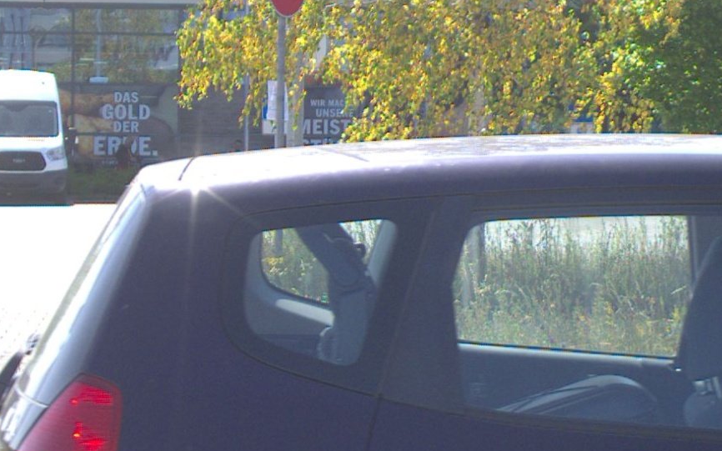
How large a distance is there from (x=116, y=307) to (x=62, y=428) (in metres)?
0.24

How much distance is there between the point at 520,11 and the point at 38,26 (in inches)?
1812

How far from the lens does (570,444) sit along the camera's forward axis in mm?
5110

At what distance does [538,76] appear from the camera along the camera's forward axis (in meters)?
23.0

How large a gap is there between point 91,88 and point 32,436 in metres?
63.7

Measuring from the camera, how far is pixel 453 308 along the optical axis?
5471 mm

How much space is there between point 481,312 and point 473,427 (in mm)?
516

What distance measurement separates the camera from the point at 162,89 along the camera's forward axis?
6870cm

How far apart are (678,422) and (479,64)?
16.0 meters

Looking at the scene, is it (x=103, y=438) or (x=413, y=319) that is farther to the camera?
(x=413, y=319)

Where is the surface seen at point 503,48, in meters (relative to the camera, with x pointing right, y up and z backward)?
(1.12, 1.39, -22.55)

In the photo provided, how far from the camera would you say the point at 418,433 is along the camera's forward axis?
215 inches

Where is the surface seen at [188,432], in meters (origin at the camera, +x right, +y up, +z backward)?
(-0.37, -0.45, -6.19)

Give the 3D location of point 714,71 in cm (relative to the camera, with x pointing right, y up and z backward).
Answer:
(360, 156, -2909)

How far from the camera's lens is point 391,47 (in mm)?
23125

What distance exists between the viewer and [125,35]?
225 ft

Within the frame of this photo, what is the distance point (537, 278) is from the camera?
552cm

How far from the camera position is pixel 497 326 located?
5179mm

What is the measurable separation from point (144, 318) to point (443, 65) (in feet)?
55.0
